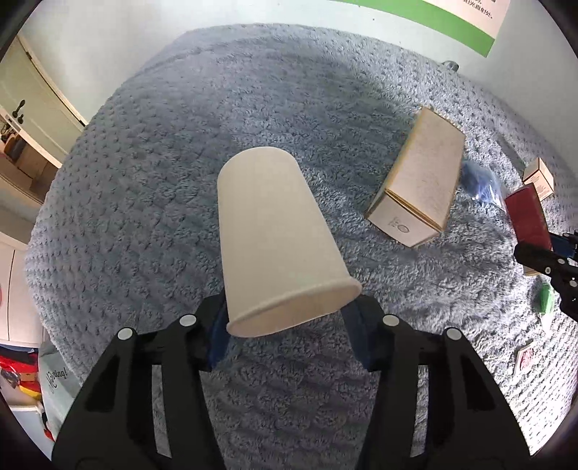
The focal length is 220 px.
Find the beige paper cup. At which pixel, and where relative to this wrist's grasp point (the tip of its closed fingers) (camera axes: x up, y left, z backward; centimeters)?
[278, 246], offset (2.8, 0.4, 5.4)

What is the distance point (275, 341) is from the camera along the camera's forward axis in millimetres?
135

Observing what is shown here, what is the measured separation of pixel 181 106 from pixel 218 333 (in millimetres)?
260

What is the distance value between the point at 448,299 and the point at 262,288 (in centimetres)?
15.2

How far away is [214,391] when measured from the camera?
0.123 metres

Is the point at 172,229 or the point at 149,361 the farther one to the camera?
the point at 172,229

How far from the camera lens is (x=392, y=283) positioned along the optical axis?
14.3 cm

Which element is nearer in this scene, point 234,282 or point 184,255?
point 234,282

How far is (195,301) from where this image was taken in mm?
147

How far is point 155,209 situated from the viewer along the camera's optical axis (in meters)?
0.174

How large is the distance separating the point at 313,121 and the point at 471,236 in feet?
0.599

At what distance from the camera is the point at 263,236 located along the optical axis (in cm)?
8.0

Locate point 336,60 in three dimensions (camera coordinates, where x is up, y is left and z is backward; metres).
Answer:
(0.226, -0.063, -0.235)

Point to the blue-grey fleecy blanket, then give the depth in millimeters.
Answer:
[180, 145], 197 millimeters

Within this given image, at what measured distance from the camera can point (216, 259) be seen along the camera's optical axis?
0.514 ft

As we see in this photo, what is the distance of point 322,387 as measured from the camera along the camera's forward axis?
0.122 metres

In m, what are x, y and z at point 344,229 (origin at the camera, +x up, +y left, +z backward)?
(-0.002, -0.040, -0.159)

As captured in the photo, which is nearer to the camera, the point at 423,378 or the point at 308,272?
the point at 308,272
